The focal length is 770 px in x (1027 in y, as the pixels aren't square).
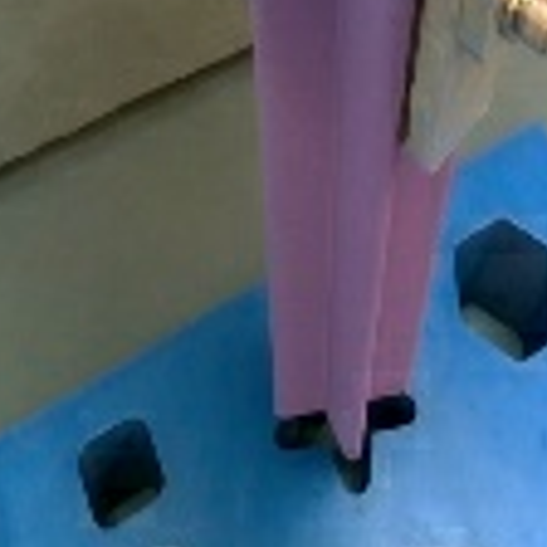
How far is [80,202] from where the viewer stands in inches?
13.37

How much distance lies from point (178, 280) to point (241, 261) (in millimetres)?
27

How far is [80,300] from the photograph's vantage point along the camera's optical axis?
1.052 feet

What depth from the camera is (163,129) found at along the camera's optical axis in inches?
13.99

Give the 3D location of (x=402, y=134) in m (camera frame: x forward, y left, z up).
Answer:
(0.140, -0.024, 0.019)

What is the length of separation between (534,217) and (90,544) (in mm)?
176

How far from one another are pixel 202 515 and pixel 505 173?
0.148m

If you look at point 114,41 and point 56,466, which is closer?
point 56,466

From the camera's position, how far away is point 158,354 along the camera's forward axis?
0.846ft

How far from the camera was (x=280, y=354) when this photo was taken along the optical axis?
20.5 cm

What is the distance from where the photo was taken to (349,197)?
160 millimetres

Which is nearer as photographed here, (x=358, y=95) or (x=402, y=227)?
(x=358, y=95)

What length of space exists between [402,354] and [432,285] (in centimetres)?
6.9

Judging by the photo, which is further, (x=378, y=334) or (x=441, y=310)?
(x=441, y=310)

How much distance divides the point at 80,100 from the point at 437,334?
182 mm

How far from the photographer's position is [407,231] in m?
0.167

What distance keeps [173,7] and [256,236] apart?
9.3cm

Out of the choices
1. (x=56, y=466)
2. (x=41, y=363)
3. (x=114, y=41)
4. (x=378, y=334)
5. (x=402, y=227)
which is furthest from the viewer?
(x=114, y=41)

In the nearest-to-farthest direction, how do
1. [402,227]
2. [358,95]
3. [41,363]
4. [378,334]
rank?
1. [358,95]
2. [402,227]
3. [378,334]
4. [41,363]

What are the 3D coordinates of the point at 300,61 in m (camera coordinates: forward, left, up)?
(0.141, -0.005, 0.030)

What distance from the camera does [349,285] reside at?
17.7 centimetres

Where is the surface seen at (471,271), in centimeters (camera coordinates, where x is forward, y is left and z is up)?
(29.8, -7.7, 0.1)

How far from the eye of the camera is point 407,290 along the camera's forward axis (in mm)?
183
